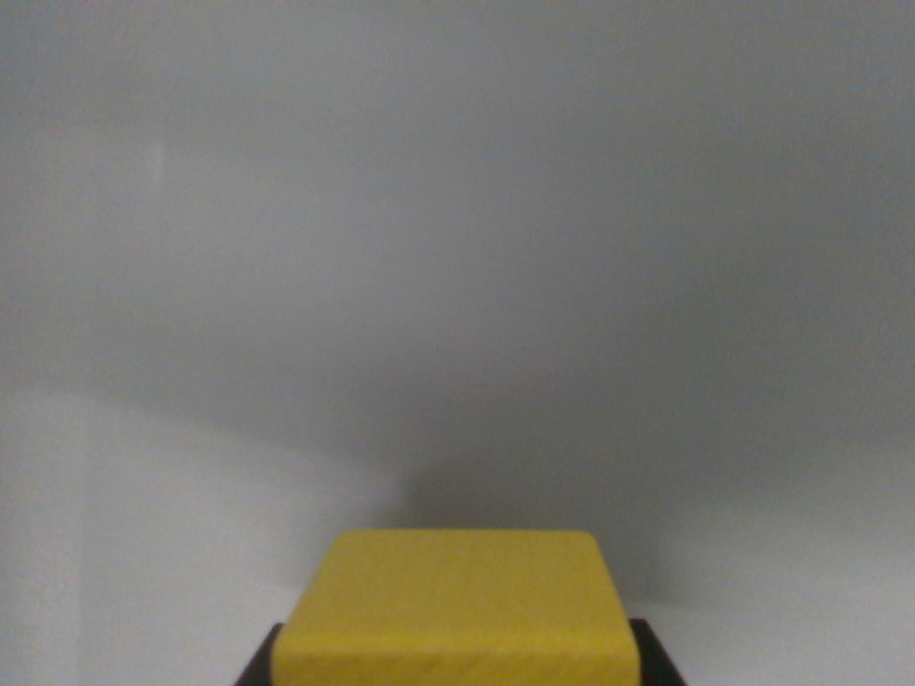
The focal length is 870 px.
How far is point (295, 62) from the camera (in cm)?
15.3
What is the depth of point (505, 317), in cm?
15.6
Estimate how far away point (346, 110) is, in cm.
15.3
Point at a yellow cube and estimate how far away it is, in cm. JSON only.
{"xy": [405, 606], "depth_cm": 11.5}
